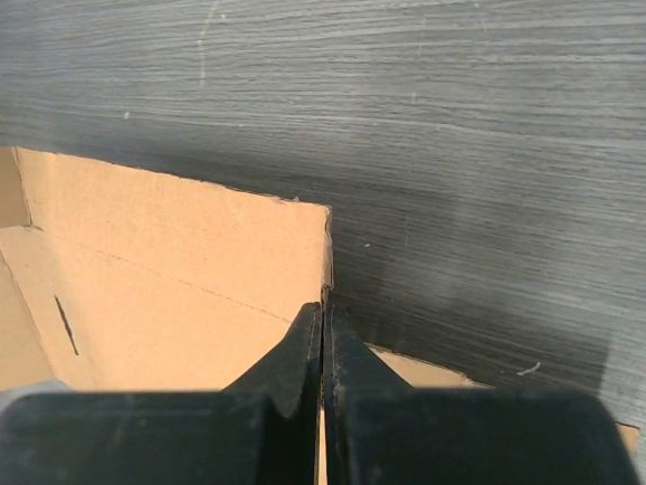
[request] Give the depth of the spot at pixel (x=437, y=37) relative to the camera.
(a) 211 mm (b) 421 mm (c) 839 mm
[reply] a
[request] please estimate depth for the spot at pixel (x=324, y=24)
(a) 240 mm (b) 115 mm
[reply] a
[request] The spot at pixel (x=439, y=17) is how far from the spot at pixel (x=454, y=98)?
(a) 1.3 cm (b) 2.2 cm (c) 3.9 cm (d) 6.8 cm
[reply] c
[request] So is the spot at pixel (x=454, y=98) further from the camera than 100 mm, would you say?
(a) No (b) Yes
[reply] b
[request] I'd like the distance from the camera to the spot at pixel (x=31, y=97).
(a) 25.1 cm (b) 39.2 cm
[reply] b
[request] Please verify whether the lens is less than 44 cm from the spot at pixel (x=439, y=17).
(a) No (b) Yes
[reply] b
